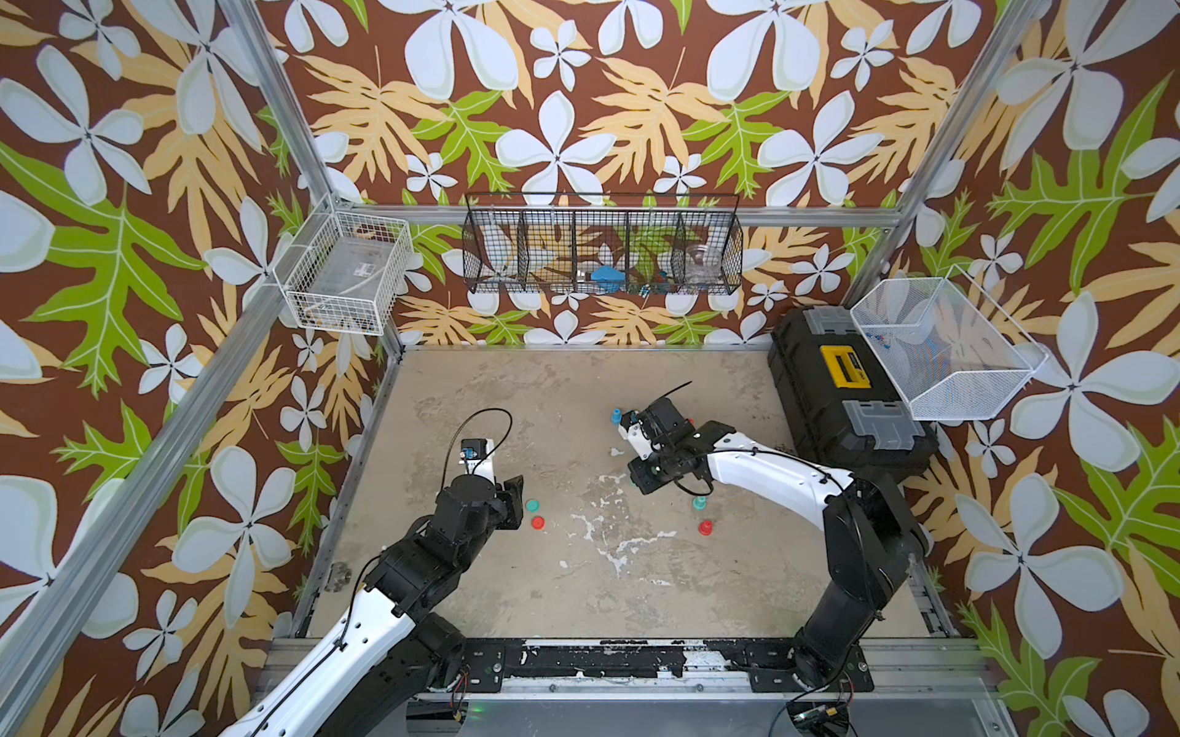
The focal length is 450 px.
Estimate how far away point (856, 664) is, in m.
0.757
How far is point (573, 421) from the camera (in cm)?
108.1
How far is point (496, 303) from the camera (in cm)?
116.0
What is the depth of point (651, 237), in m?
0.979
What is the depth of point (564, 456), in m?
1.022
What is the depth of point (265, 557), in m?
0.755
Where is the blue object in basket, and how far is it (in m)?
(608, 277), 0.965 m
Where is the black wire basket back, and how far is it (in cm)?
(610, 244), 100.5 cm
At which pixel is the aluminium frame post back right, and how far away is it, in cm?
(928, 185), 88.4 cm
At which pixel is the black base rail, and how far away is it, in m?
(483, 666), 0.758 m
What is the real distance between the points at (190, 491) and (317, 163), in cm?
62.8
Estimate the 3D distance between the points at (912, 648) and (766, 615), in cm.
25.3
